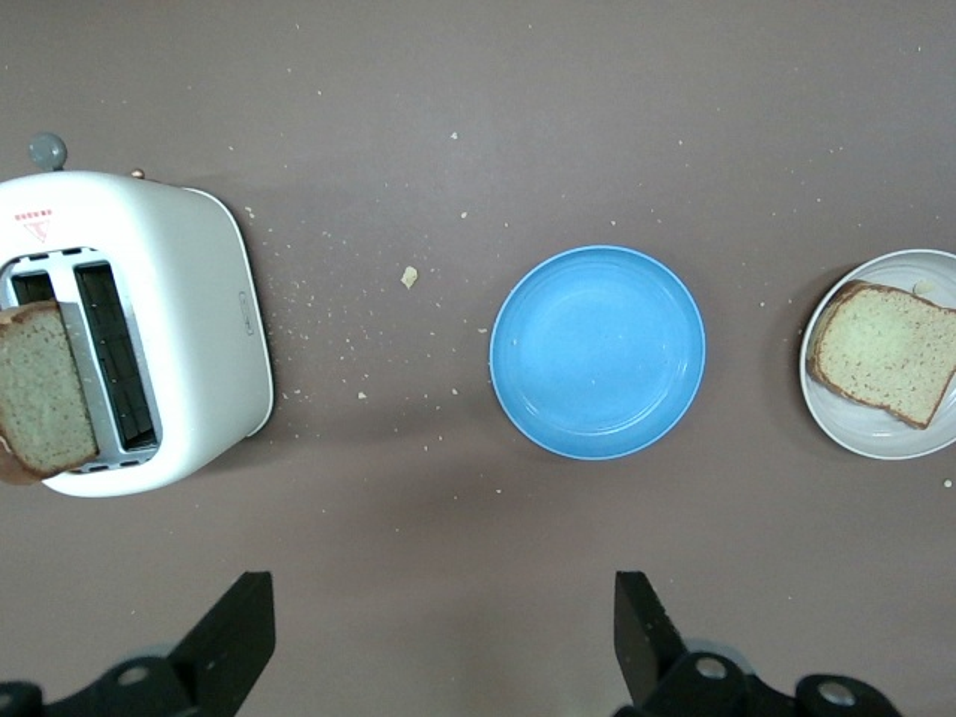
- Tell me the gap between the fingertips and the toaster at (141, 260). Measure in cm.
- 32.9cm
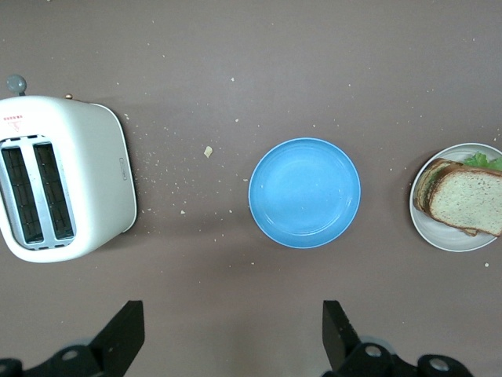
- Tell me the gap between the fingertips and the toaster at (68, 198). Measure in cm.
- 33.2cm
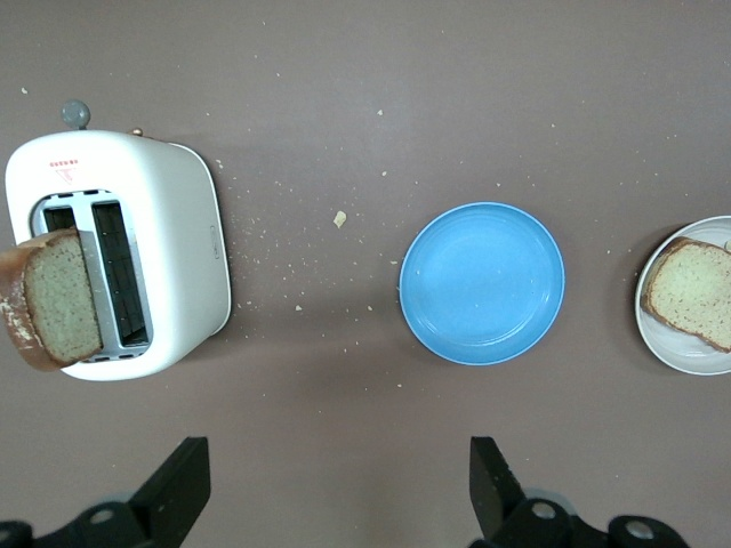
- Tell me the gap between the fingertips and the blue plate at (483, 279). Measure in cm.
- 41.6cm
